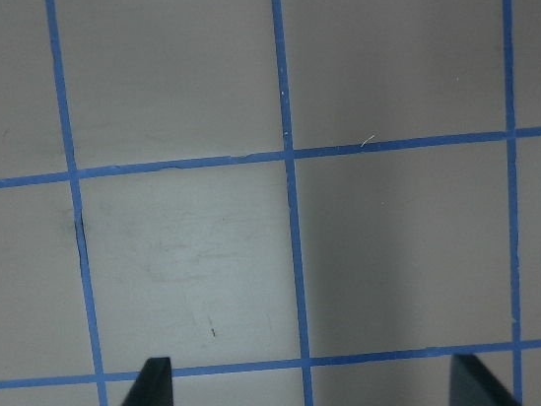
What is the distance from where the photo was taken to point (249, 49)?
0.487 metres

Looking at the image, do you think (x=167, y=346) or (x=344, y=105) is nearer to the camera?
(x=344, y=105)

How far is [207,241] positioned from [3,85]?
0.919 ft

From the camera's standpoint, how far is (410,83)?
1.595ft

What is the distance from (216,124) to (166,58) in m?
0.088

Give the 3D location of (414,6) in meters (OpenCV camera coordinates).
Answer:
(0.151, -0.207, 0.477)

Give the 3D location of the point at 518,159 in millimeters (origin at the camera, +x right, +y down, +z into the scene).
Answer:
(270, -48, 492)

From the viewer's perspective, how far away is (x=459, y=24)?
478 mm

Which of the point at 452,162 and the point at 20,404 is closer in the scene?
the point at 452,162

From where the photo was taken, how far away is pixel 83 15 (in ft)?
1.597

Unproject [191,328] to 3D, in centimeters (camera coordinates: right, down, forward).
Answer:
(-9.0, 14.4, 52.4)

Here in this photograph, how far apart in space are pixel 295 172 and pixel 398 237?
0.136 m

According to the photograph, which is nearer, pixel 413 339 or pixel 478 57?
pixel 478 57

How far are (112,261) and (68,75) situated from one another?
0.210 meters

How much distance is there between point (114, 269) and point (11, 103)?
0.701 feet

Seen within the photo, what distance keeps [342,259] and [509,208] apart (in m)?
0.192

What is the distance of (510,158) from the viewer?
492mm

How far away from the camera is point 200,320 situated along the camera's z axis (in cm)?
52.3

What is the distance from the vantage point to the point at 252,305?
1.704 ft

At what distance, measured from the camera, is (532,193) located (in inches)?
19.52

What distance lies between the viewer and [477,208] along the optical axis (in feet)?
1.638
